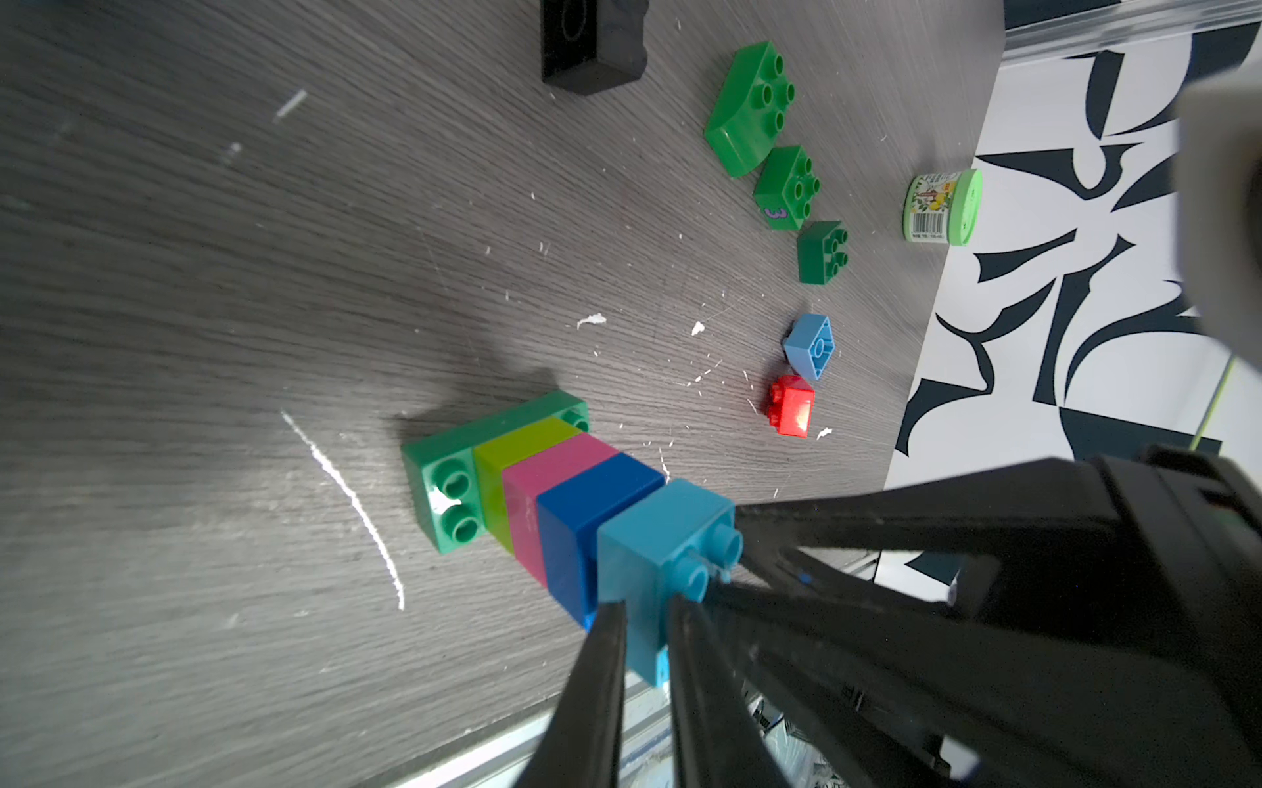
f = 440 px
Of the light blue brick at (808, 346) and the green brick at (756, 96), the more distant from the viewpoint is the light blue brick.
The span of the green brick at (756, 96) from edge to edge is 35 millimeters.
